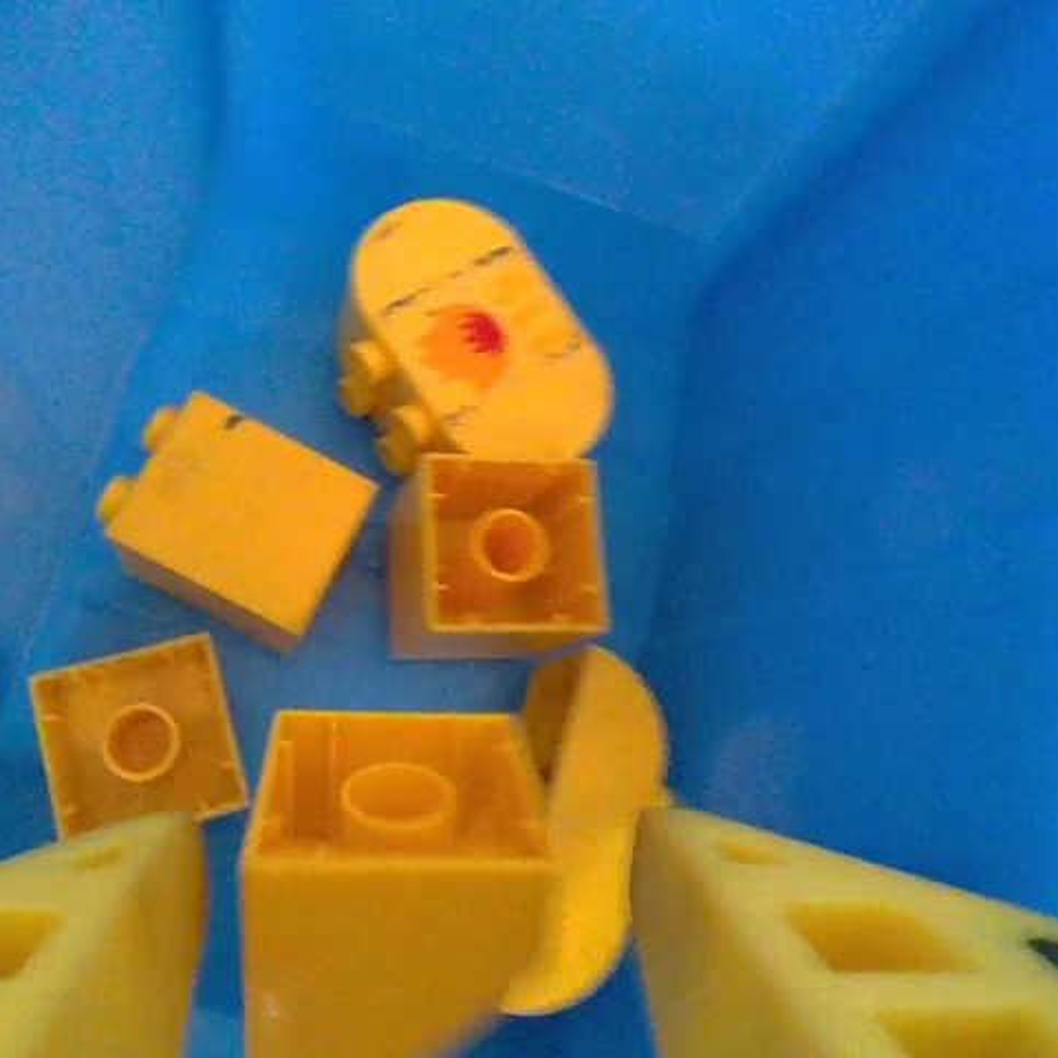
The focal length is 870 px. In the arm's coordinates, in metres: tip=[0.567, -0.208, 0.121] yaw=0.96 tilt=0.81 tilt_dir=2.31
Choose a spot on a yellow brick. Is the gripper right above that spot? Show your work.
Yellow brick: pixel (386, 869)
Going straight down, the gripper lands at: (415, 859)
Gap right in the image ≈ -0.004 m
Gap up in the image ≈ 0.000 m
Image right, in the arm's axes = (cos(yaw), sin(yaw)) = (cos(0.96), sin(0.96)) = (0.574, 0.819)
Image up, in the arm's axes = (-sin(yaw), cos(yaw)) = (-0.819, 0.574)
Move = gap right · image right + gap up · image up = -0.004 · (0.574, 0.819) + 0.000 · (-0.819, 0.574) = (-0.002, -0.003) m
Target = tip + move = (0.567, -0.208) + (-0.002, -0.003) = (0.565, -0.211) m
Length of the move = √((-0.002)² + (-0.003)²) = 0.004 m
Lined up (within 0.02 m)? 0.004 < 0.02, so yes
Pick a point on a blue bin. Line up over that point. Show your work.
Blue bin: pixel (904, 439)
Going straight down, the gripper lands at: (415, 859)
Gap right in the image ≈ 0.076 m
Gap up in the image ≈ 0.058 m
Image right, in the arm's axes = (cos(yaw), sin(yaw)) = (cos(0.96), sin(0.96)) = (0.574, 0.819)
Image up, in the arm's axes = (-sin(yaw), cos(yaw)) = (-0.819, 0.574)
Move = gap right · image right + gap up · image up = 0.076 · (0.574, 0.819) + 0.058 · (-0.819, 0.574) = (-0.004, 0.096) m
Target = tip + move = (0.567, -0.208) + (-0.004, 0.096) = (0.563, -0.112) m
Length of the move = √((-0.004)² + 0.096²) = 0.096 m
Lined up before moving (within 0.02 m)? 0.096 ≥ 0.02, so no
